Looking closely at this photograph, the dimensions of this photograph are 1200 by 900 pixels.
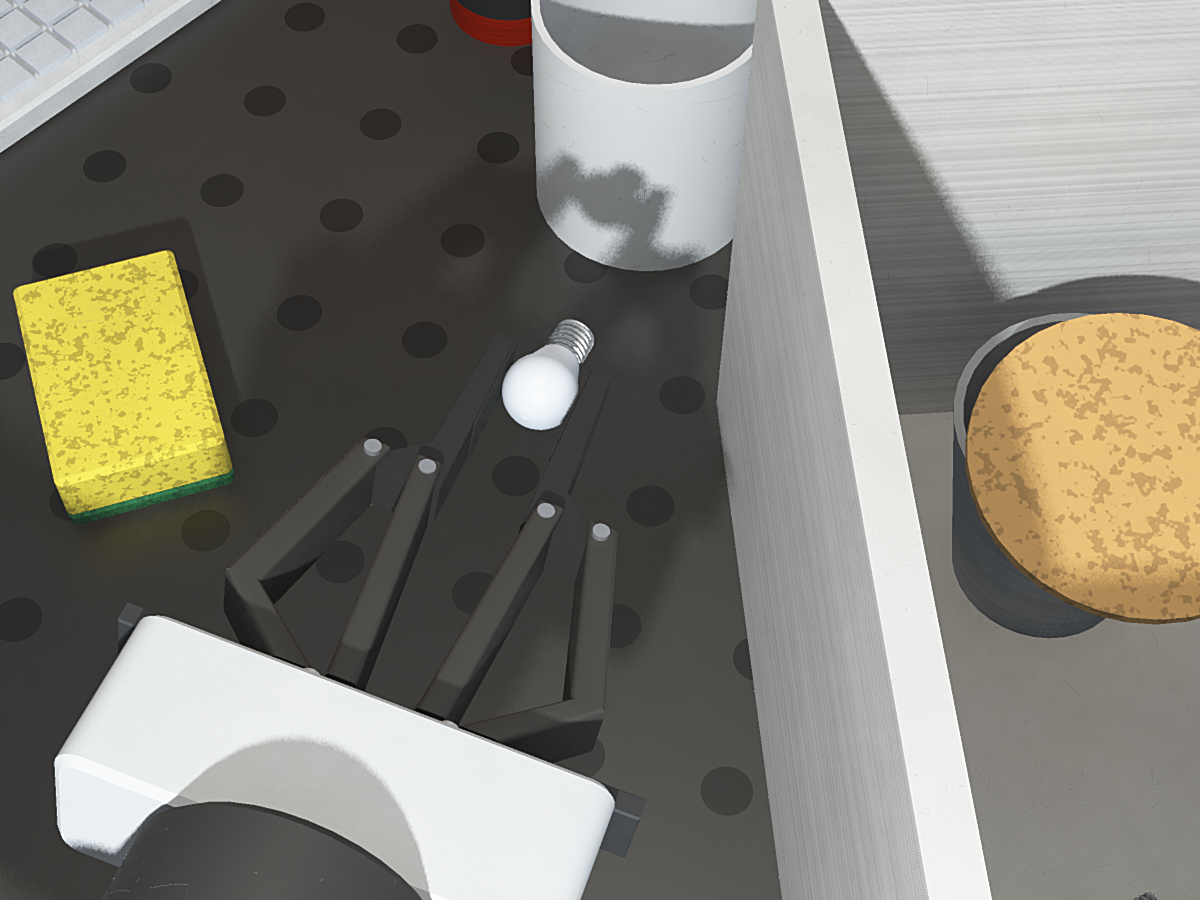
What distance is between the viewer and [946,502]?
693 millimetres

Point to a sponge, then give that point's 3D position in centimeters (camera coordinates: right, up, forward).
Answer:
(121,387), at (-16.8, 2.2, 68.7)

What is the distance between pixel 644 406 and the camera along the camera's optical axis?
2.357ft

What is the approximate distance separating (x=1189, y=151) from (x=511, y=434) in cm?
25.5

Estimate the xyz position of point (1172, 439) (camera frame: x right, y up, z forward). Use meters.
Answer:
(0.174, 0.003, 0.595)

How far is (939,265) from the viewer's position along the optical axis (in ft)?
2.10

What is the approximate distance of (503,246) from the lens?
759mm

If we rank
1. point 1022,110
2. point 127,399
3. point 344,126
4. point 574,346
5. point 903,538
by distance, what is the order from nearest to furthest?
1. point 903,538
2. point 574,346
3. point 1022,110
4. point 127,399
5. point 344,126

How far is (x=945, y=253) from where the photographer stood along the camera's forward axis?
0.64 metres

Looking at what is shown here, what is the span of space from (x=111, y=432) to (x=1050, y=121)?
0.33 m

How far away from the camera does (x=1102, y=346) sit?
23.99 inches

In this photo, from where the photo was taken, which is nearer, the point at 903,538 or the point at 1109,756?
the point at 903,538

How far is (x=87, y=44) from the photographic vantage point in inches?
31.37

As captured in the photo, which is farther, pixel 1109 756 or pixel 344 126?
pixel 344 126

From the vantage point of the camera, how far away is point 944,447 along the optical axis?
27.79 inches

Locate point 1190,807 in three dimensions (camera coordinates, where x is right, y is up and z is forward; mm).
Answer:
(190, -115, 630)

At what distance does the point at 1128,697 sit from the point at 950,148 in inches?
7.73

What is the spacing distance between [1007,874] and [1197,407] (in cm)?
15.8
